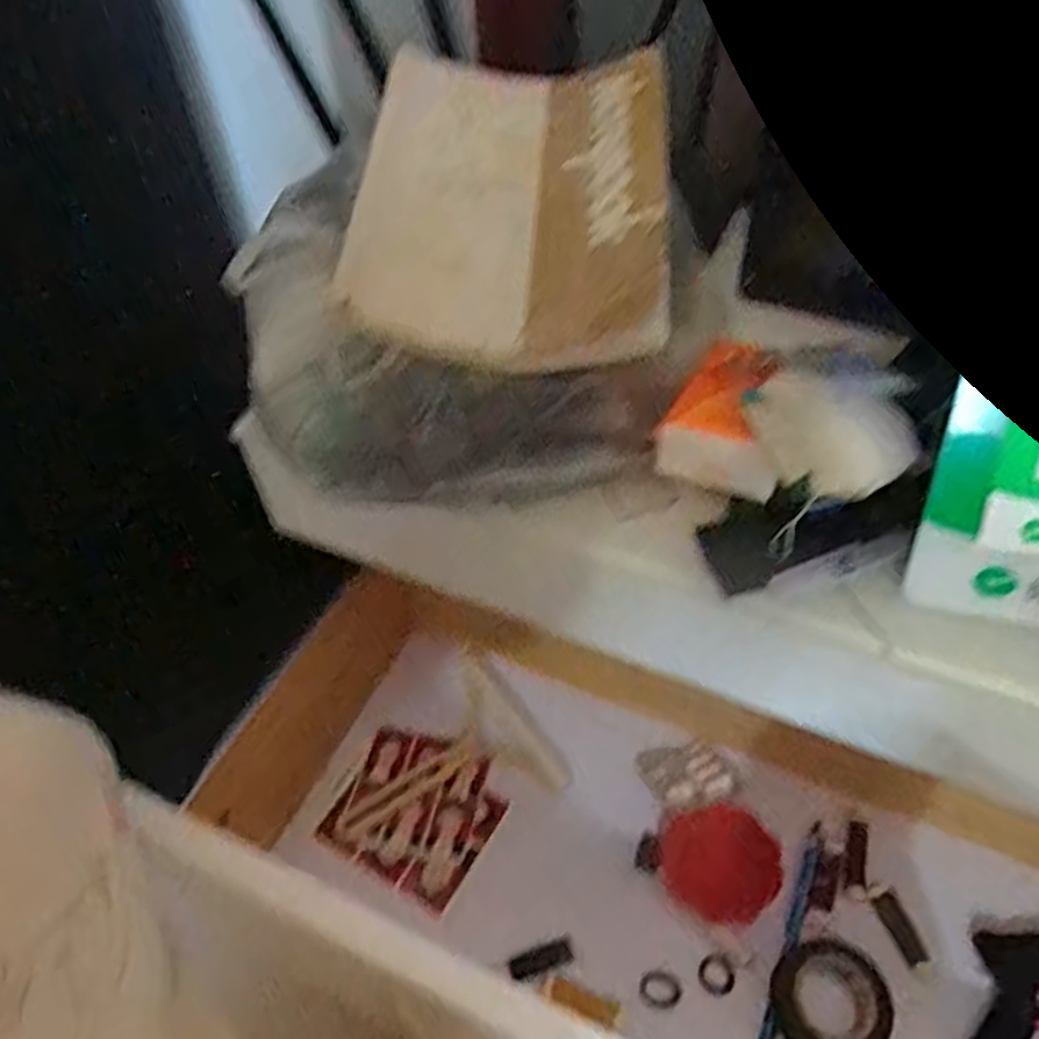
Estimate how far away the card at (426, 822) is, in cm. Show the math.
Edge pixels: (452, 738), (369, 872)
Actual size: about 10.5 cm
Size in pixels = sqrt((452 - 369)^2 + (872 - 738)^2) = 158 px
Focal length: about 870 px
Depth = focal length * actual size / size in pixels = 870 * 10.5 / 158 = 57.8 cm
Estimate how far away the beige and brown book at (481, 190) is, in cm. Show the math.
Edge pixels: (344, 235), (670, 233)
Actual size: about 14.7 cm
Size in pixels = sqrt((670 - 344)^2 + (235 - 233)^2) = 326 px
Depth = focal length * actual size / size in pixels = 870 * 14.7 / 326 = 39.2 cm
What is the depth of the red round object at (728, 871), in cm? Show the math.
Edge pixels: (659, 866), (782, 866)
Actual size: about 7.6 cm
Size in pixels = 782 - 659 = 123 px
Depth = focal length * actual size / size in pixels = 870 * 7.6 / 123 = 53.8 cm
